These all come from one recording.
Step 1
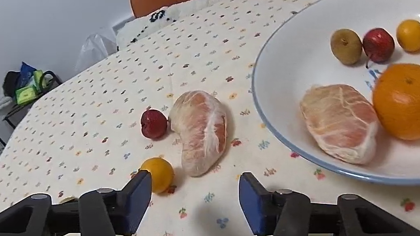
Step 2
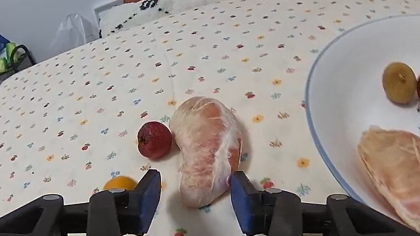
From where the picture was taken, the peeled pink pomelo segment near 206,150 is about 0.162 m away.
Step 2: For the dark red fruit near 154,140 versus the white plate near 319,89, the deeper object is the dark red fruit.
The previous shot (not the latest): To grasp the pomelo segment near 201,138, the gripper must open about 0.040 m.
